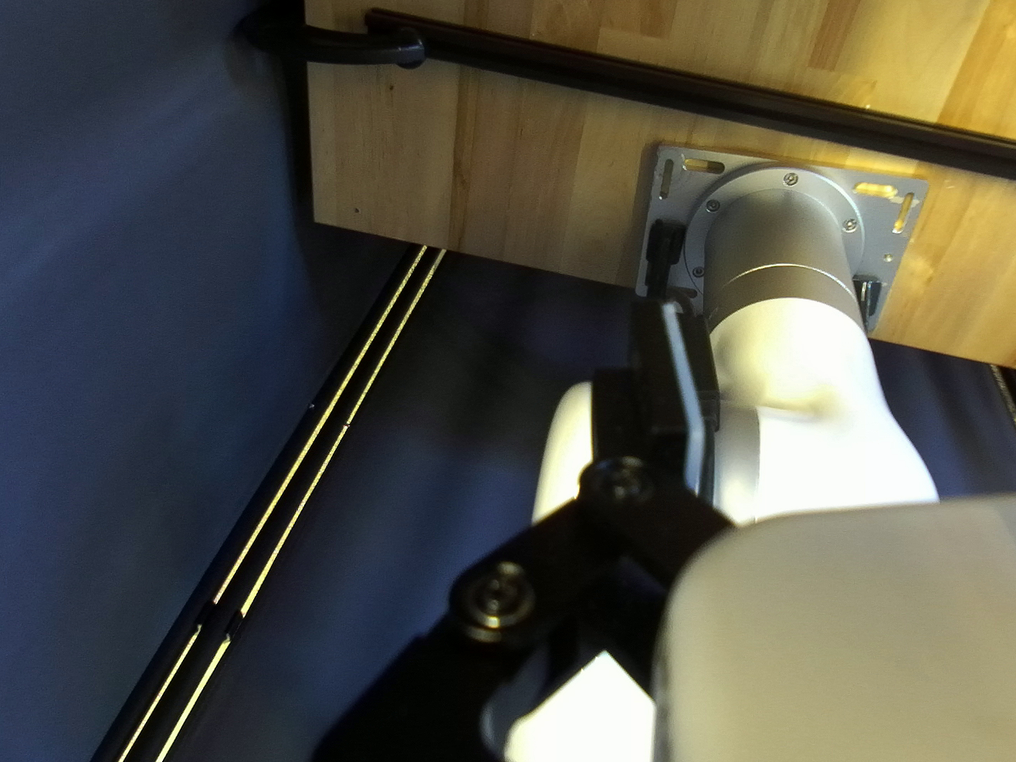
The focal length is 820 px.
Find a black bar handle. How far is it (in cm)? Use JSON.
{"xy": [288, 38], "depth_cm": 51.8}
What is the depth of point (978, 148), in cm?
52.2
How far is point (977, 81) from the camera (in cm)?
50.9
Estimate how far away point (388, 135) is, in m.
0.587
